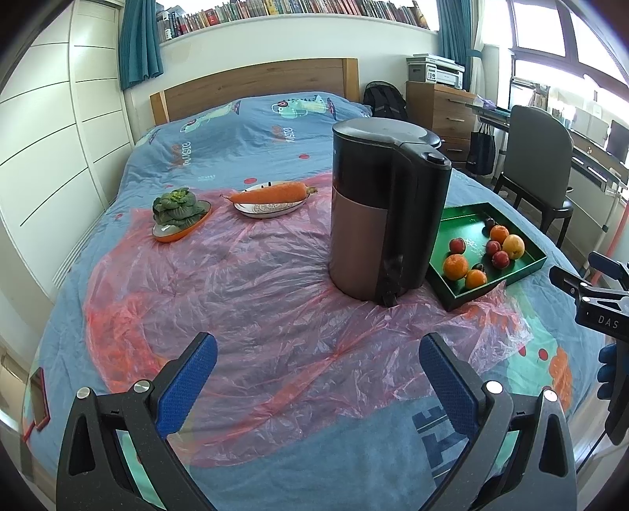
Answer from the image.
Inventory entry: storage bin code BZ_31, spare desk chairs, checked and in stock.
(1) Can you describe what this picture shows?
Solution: A bedroom where a bed with blue bedding holds a pinkish plastic sheet, a dark appliance, a tray of fruit, a carrot on a plate and a green vegetable on a dish, with black gripper jaws in the foreground.
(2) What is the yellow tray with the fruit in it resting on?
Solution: The tray is green, and it's on the bed.
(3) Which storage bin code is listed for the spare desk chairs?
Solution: The spare desk chairs are listed under bin code BZ_31.
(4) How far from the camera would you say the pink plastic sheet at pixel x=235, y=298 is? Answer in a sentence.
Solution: The range from the camera to the pink plastic sheet at pixel x=235, y=298 is 0.362 m.
